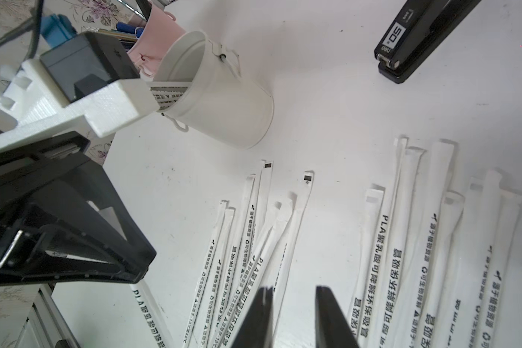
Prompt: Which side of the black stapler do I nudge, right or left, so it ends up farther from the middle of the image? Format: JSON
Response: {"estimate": "left"}

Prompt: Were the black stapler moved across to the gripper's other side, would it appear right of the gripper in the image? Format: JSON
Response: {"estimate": "no"}

